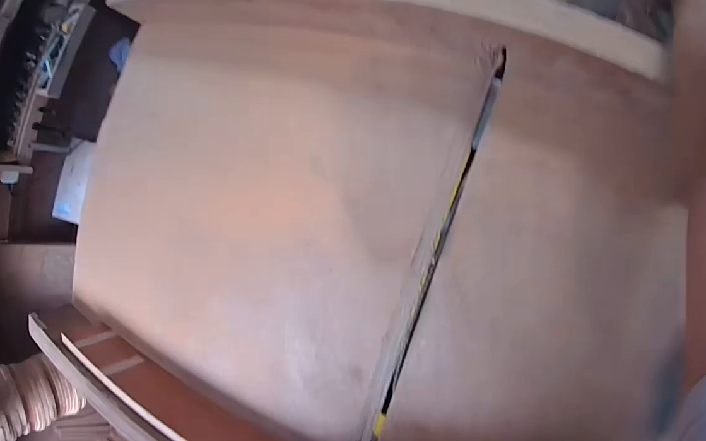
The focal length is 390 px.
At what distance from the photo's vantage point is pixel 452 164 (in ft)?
1.216

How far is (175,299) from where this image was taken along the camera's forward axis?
1.520 ft

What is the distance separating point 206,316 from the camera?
1.463 ft

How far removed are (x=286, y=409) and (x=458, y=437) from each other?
19.9 centimetres

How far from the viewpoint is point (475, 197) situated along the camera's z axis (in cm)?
35.6

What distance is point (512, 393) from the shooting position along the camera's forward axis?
337 mm

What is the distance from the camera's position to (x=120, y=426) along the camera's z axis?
1.195 ft

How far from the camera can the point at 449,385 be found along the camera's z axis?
35.6 cm

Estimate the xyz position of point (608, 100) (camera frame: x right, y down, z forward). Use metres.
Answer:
(0.217, -0.115, 0.279)

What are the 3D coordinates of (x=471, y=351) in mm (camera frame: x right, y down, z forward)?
(113, 129, 354)

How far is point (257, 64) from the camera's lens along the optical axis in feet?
1.415

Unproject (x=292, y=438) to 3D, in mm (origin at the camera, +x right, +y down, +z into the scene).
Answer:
(-85, 252, 409)

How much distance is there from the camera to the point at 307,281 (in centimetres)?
40.8
